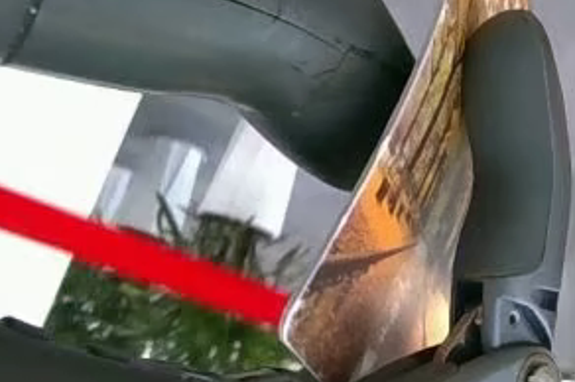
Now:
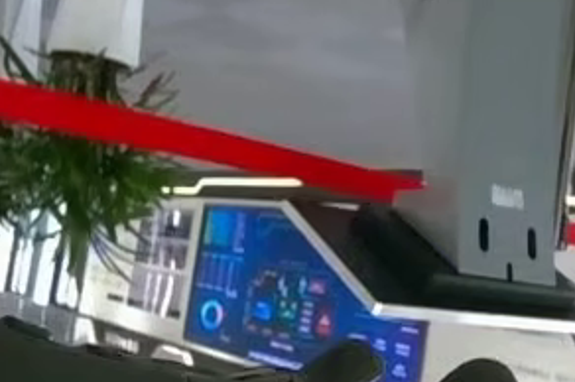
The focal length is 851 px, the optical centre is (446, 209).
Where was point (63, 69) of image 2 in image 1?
[209, 231]
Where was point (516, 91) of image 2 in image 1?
out of view
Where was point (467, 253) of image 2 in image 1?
out of view
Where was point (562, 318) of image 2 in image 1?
out of view
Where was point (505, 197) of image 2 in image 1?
out of view
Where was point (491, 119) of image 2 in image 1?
out of view
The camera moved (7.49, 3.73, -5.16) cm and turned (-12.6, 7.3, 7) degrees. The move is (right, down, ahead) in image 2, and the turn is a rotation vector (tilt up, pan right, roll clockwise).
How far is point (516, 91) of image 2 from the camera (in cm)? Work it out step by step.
Same point in image 1: out of view, so can't triangulate
Estimated depth ≈ 134.1 cm
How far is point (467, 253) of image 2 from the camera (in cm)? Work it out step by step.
Same point in image 1: out of view, so can't triangulate
Estimated depth ≈ 124.1 cm
